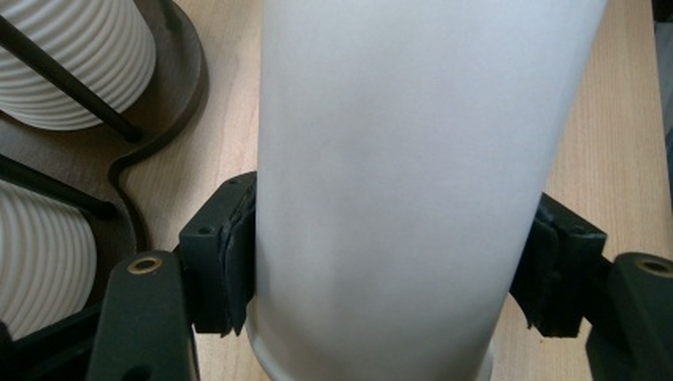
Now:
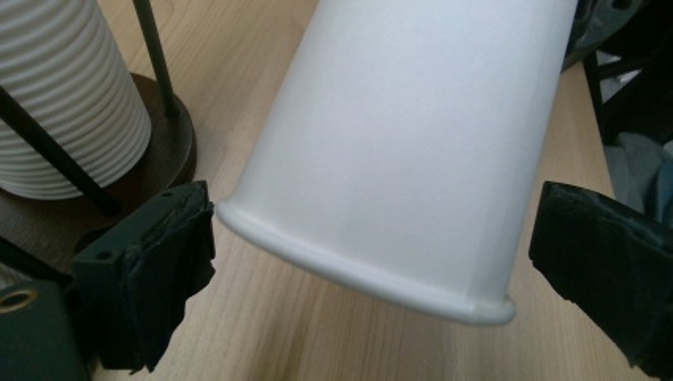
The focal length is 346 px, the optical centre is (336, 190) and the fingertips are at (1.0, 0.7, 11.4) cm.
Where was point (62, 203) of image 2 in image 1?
[84, 133]
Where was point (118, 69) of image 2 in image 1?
out of view
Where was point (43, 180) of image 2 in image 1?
[60, 110]
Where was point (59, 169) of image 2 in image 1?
[76, 98]
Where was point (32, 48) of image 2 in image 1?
out of view
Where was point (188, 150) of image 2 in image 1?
[198, 65]
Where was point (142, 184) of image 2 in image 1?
[158, 107]
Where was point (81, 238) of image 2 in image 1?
[111, 167]
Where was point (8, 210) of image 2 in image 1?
[34, 144]
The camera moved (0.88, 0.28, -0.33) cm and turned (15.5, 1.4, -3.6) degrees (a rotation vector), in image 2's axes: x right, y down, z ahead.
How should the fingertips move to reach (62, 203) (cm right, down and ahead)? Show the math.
Match in image 1: (84, 133)
Lens distortion: small
Corrected for the turn = (84, 133) rotated by (-15.5, -1.4, 3.6) degrees = (76, 211)
Shift in x = 76 - 62 = 14 px
Pixels from centre = 76 - 336 = -260 px
Depth = (focal length · move right - pixels from centre · move ahead) / shift = (346 · 0.88 - (-260) · (-0.33)) / 14 = (304.48 - 85.8) / 14 = 218.68 / 14 = 15.6 cm
Right of the camera = (x - centre x) · depth / focal length = (62 - 336) · 15.6 / 346 = -12.4 cm
Down from the camera = (y - centre y) · depth / focal length = (203 - 190) · 15.6 / 346 = 0.6 cm
From the fingertips = (right, down, depth) - fingertips = (-12.4, 0.6, 15.6) - (1.0, 0.7, 11.4) = (-13.4, -0.1, 4.2) cm
Would closing now pinch that exact spot? no
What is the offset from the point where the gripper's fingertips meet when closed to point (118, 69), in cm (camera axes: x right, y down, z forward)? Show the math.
Match in image 1: out of view, so can't triangulate
Depth ≈ 15.1 cm
Right of the camera = (x - centre x) · depth / focal length = (118 - 336) · 15.1 / 346 = -9.5 cm
Down from the camera = (y - centre y) · depth / focal length = (69 - 190) · 15.1 / 346 = -5.3 cm
From the fingertips = (right, down, depth) - fingertips = (-9.5, -5.3, 15.1) - (1.0, 0.7, 11.4) = (-10.5, -6.0, 3.7) cm
Would closing now pinch that exact spot? no
